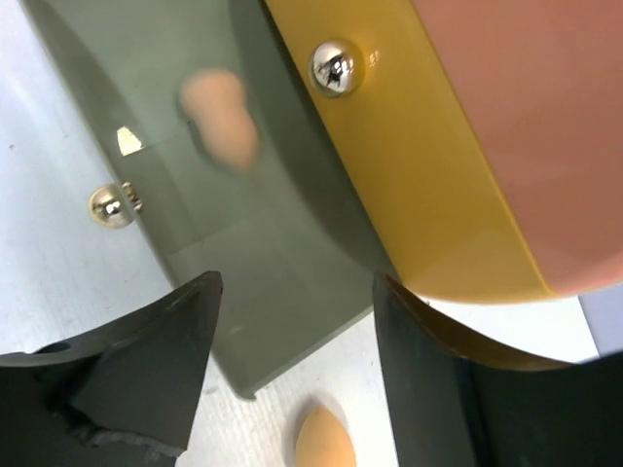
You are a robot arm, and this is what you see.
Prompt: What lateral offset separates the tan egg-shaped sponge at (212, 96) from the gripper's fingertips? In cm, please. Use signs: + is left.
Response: 5.6

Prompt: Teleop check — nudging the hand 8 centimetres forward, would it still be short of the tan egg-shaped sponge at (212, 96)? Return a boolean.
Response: True

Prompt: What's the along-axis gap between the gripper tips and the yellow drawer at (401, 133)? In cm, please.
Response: 4.2

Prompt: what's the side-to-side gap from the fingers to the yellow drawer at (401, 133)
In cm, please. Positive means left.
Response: -4.0

